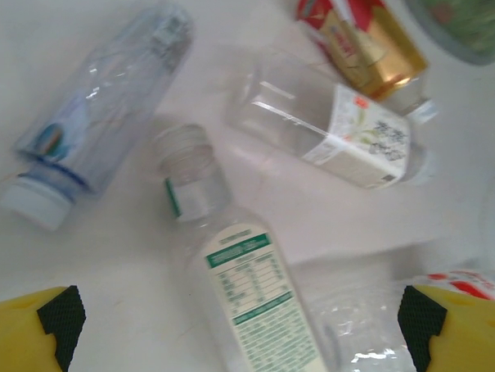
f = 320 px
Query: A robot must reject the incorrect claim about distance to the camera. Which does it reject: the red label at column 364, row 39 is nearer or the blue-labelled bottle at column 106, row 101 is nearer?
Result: The red label is nearer
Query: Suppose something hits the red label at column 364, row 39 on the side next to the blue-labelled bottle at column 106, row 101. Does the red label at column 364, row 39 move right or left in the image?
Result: Right
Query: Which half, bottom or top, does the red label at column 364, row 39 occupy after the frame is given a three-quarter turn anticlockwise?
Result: Bottom
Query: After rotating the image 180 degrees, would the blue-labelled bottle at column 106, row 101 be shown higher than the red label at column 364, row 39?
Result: Yes
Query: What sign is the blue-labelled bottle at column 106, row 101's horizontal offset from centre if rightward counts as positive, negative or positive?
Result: Negative
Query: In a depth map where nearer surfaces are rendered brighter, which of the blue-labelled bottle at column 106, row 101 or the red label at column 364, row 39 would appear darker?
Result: The red label
